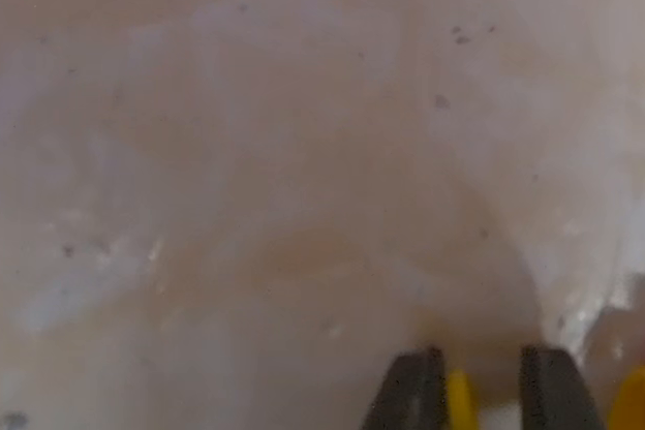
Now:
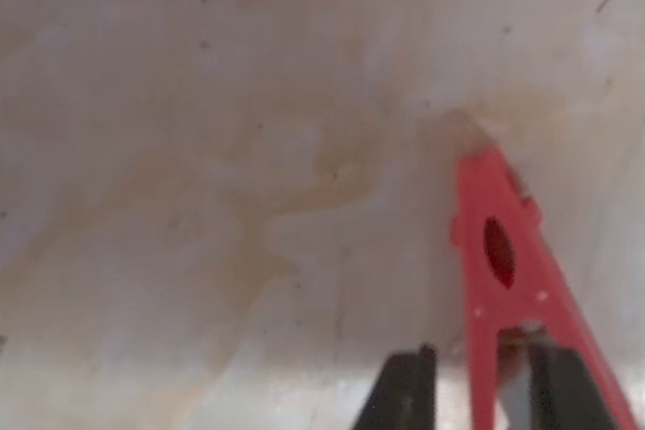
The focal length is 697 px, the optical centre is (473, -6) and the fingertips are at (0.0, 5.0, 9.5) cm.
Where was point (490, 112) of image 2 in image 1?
out of view
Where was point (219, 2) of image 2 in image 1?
[480, 51]
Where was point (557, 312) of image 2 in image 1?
out of view
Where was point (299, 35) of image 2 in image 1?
[574, 131]
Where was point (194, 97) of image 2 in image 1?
[404, 167]
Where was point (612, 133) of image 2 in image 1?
out of view
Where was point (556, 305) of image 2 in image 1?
out of view
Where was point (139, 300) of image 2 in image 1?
[244, 410]
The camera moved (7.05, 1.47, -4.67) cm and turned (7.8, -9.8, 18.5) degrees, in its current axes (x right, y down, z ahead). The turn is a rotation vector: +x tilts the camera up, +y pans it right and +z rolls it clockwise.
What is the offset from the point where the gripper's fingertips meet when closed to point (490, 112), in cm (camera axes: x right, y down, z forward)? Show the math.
Match in image 1: out of view, so can't triangulate
Depth ≈ 13.4 cm
Right of the camera ≈ 0.3 cm
Down from the camera ≈ 2.1 cm
Offset = (right, down, depth) - fingertips = (0.3, 2.1, 13.4) - (0.0, 5.0, 9.5) = (0.3, -2.9, 3.9) cm
Between the fingers? no
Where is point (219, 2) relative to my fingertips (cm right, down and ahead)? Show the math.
Match in image 1: (480, 51)
Lens distortion: small
With the camera's turn undone = (480, 51) rotated by (-7.8, 9.8, -18.5) degrees = (634, 124)
Shift in x = 634 - 219 = 415 px
Pixels from centre = 634 - 473 = 161 px
Depth = (focal length × move right - pixels from centre × move ahead) / shift = (697 × 7.05 - 161 × (-4.67)) / 415 = (4913.85 - (-751.87)) / 415 = 5665.72 / 415 = 13.7 cm
Right of the camera = (x - centre x) × depth / focal length = (219 - 473) × 13.7 / 697 = -5.0 cm
Down from the camera = (y - centre y) × depth / focal length = (2 - (-6)) × 13.7 / 697 = 0.2 cm
Offset = (right, down, depth) - fingertips = (-5.0, 0.2, 13.7) - (0.0, 5.0, 9.5) = (-5.0, -4.8, 4.2) cm
Between the fingers? no
